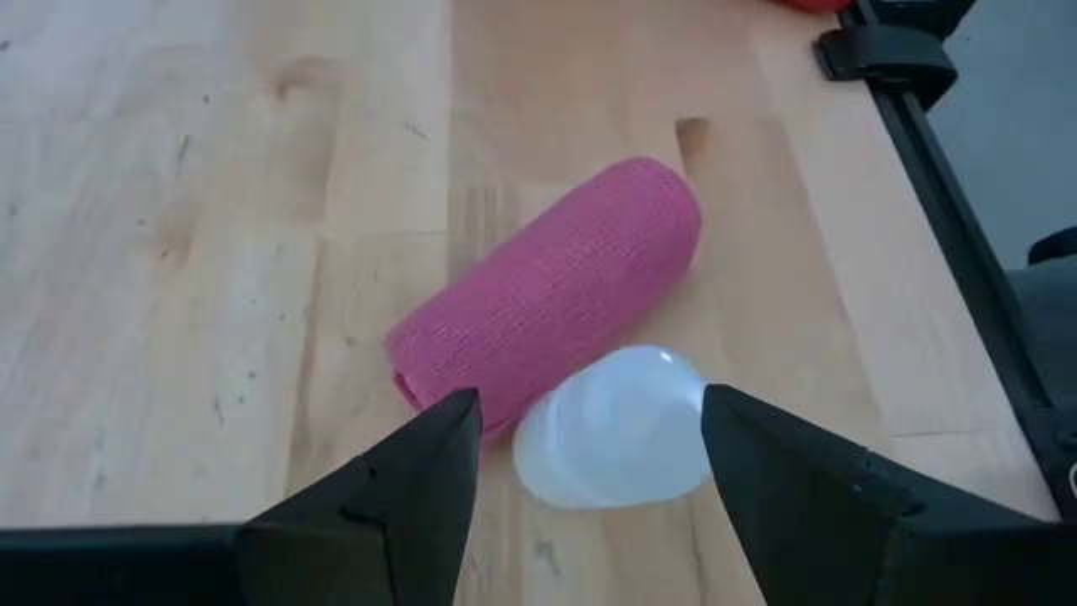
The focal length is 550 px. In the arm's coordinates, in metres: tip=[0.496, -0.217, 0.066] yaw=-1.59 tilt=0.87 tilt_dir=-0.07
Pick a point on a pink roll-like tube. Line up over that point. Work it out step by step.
Pink roll-like tube: pixel (517, 325)
Going straight down, the gripper lands at: (565, 474)
Offset right in the picture ≈ -0.016 m
Offset up in the picture ≈ 0.032 m
Picture right, in the arm's axes = (cos(yaw), sin(yaw)) = (cos(-1.59), sin(-1.59)) = (-0.019, -1.000)
Picture up, in the arm's axes = (-sin(yaw), cos(yaw)) = (1.000, -0.019)
Move = offset right * picture right + offset up * picture up = -0.016 * (-0.019, -1.000) + 0.032 * (1.000, -0.019) = (0.032, 0.015) m
New position = tip + move = (0.496, -0.217) + (0.032, 0.015) = (0.528, -0.202) m
Distance to move = sqrt(0.032^2 + 0.015^2) = 0.035 m
Lined up to begin with (within 0.02 m)? 0.035 >= 0.02, so no
